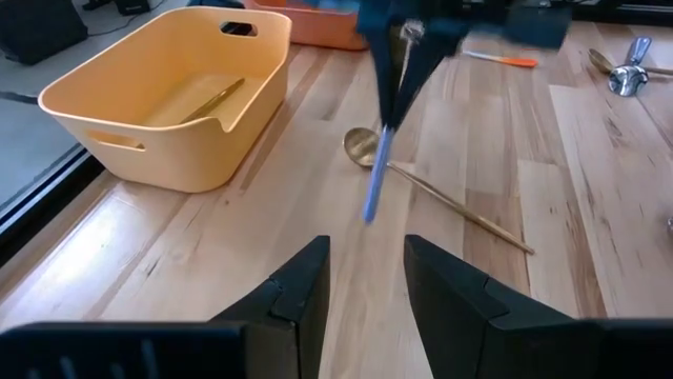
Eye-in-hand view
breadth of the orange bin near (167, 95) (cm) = 20.3
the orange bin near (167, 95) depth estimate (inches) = 14.7
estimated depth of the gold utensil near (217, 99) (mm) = 372
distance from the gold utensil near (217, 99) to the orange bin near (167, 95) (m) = 0.056
